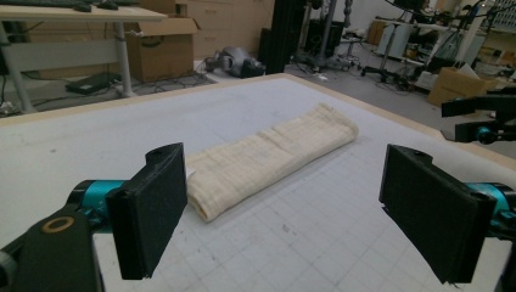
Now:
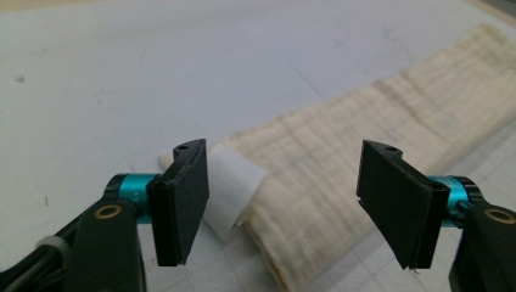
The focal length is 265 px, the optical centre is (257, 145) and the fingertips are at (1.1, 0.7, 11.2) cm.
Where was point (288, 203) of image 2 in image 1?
[206, 181]
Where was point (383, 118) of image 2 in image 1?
[260, 147]
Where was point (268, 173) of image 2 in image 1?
[196, 171]
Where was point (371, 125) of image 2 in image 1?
[253, 151]
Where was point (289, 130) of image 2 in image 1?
[208, 155]
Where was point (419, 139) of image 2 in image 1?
[278, 155]
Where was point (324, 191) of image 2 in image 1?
[225, 177]
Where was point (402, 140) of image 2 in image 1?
[269, 156]
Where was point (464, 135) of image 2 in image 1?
[303, 151]
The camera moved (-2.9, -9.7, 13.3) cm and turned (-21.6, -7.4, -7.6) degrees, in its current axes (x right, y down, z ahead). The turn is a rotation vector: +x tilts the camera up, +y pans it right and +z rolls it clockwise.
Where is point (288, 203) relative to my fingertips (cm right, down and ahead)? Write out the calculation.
Match in image 1: (206, 181)
Lens distortion: small
With the camera's turn undone = (206, 181) rotated by (21.6, 7.4, 7.6) degrees = (243, 75)
Shift in y = 75 - 203 = -128 px
Pixels from centre = 75 - 145 = -70 px
Depth = (focal length * move down - pixels from centre * move ahead) / shift = (265 * (-9.7) - (-70) * 13.3) / (-128) = (-2570.5 - (-931)) / (-128) = -1639.5 / (-128) = 12.8 cm
Right of the camera = (x - centre x) * depth / focal length = (288 - 257) * 12.8 / 265 = 1.5 cm
Down from the camera = (y - centre y) * depth / focal length = (203 - 145) * 12.8 / 265 = 2.8 cm
From the fingertips = (right, down, depth) - fingertips = (1.5, 2.8, 12.8) - (1.1, 0.7, 11.2) = (0.4, 2.1, 1.6) cm
If I closed now, would that point be between the fingertips? no
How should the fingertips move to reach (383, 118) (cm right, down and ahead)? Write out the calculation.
Match in image 1: (260, 147)
Lens distortion: small
With the camera's turn undone = (260, 147) rotated by (21.6, 7.4, 7.6) degrees = (303, 45)
Shift in x = 303 - 383 = -80 px
Pixels from centre = 303 - 257 = 46 px
Depth = (focal length * move right - pixels from centre * move ahead) / shift = (265 * (-2.9) - 46 * 13.3) / (-80) = (-768.5 - 611.8) / (-80) = -1380.3 / (-80) = 17.3 cm
Right of the camera = (x - centre x) * depth / focal length = (383 - 257) * 17.3 / 265 = 8.2 cm
Down from the camera = (y - centre y) * depth / focal length = (118 - 145) * 17.3 / 265 = -1.8 cm
From the fingertips = (right, down, depth) - fingertips = (8.2, -1.8, 17.3) - (1.1, 0.7, 11.2) = (7.1, -2.5, 6.1) cm
If I closed now, would that point be between the fingertips? no
